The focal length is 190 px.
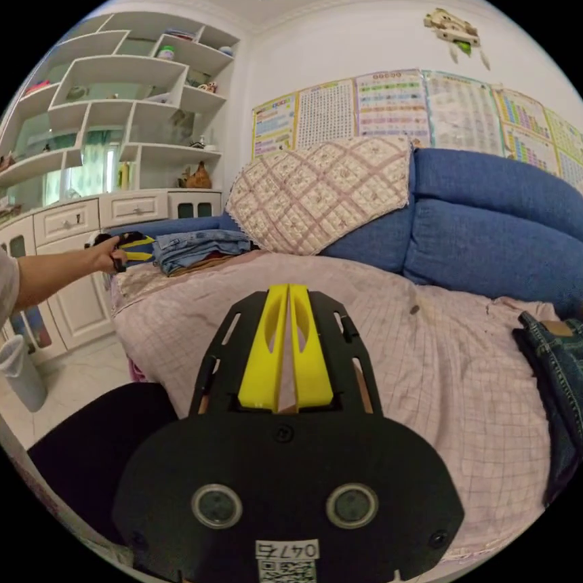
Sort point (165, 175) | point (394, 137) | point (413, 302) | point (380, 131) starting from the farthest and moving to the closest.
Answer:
point (165, 175) → point (380, 131) → point (394, 137) → point (413, 302)

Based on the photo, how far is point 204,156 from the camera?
8.137 feet

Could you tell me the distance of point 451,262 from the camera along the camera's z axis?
92.7 centimetres

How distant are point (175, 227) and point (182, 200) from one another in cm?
78.6

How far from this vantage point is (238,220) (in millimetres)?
1877

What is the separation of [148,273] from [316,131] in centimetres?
251.7

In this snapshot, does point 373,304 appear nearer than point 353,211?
Yes

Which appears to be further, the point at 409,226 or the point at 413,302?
the point at 409,226

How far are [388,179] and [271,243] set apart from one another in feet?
3.56

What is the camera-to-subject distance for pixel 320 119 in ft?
6.26

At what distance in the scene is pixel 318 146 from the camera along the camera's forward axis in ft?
4.71

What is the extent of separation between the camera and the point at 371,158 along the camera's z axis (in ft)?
3.89

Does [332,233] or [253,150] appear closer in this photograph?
[332,233]

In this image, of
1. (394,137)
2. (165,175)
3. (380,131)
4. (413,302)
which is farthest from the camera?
(165,175)

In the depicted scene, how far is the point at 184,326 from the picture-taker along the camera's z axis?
672mm

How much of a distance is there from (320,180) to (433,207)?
879mm

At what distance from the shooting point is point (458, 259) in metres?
0.89

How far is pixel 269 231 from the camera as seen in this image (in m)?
1.67

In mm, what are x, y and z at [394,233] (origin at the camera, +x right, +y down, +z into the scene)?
(705, -401, 1181)

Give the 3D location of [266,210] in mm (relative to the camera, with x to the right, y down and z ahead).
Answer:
(-241, -749, 1695)

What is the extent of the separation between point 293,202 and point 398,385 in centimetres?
151.4

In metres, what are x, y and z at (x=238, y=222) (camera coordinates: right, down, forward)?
(-0.543, -0.709, 1.870)

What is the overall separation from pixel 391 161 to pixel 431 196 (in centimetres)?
39.2
